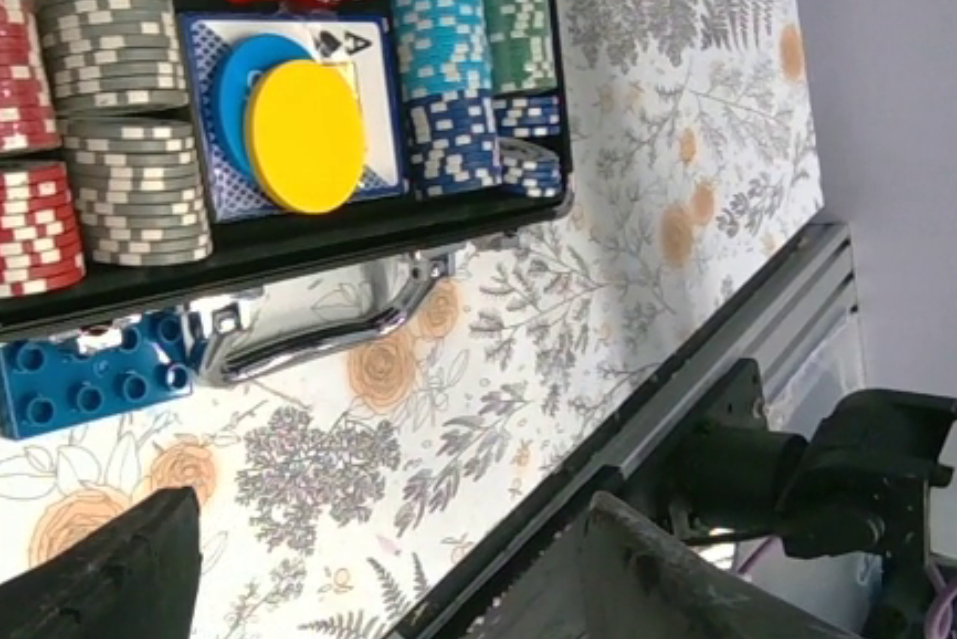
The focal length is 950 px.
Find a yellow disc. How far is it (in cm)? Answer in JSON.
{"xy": [303, 102], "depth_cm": 31.3}
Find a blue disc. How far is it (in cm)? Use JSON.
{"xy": [264, 51], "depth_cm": 30.7}
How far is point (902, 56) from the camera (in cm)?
68.1
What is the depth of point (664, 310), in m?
0.574
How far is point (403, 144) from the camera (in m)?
0.366
